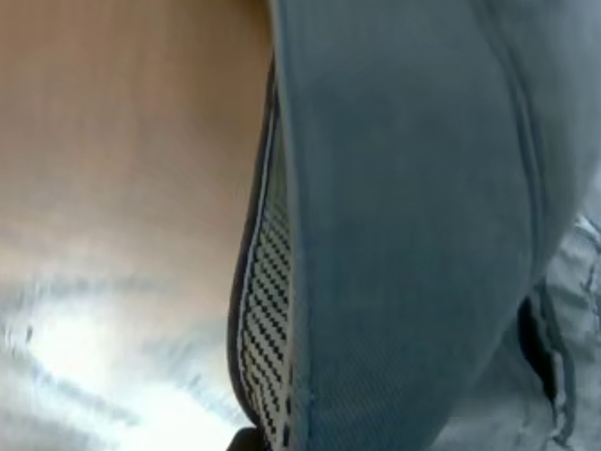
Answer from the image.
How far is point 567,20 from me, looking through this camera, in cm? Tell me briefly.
The distance between the lens and point 567,20 is 28.4 centimeters.
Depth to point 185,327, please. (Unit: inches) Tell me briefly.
Point 185,327 is at a depth of 11.2 inches.
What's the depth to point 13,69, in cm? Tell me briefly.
Point 13,69 lies at roughly 25.5 centimeters from the camera.
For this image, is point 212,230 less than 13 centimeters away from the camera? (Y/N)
N
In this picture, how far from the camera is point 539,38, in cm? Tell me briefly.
Along the camera's viewing axis, point 539,38 is 28.4 centimeters out.
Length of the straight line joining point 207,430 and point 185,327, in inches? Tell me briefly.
Point 207,430 and point 185,327 sit about 2.2 inches from each other.
